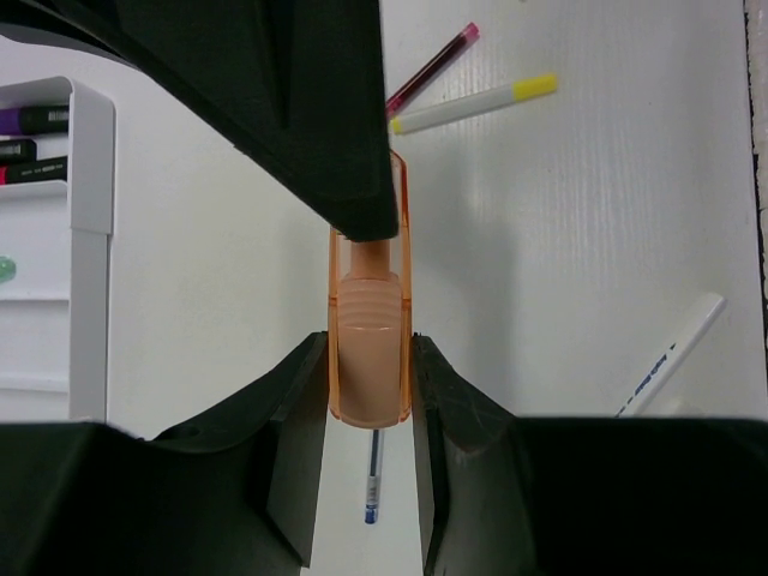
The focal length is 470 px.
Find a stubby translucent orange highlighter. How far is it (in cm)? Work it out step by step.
Position in the image: (369, 275)
Edge pixels: (329, 290), (411, 290)
Apparent span = 411 − 329 = 82 px
Actual span ≈ 2.5 cm
Distance = focal length × actual span / apparent span = 470 × 2.5 / 82 = 14.3 cm
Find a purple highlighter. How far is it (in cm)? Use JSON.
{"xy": [28, 120], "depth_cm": 44.4}
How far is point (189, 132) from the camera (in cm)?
41.6
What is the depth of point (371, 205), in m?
0.11
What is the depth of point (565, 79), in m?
0.34
